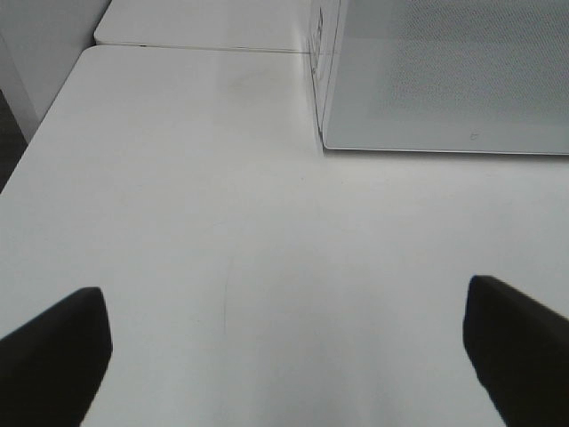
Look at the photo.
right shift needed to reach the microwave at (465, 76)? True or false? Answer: true
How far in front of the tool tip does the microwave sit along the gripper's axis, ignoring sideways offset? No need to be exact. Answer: approximately 36 cm
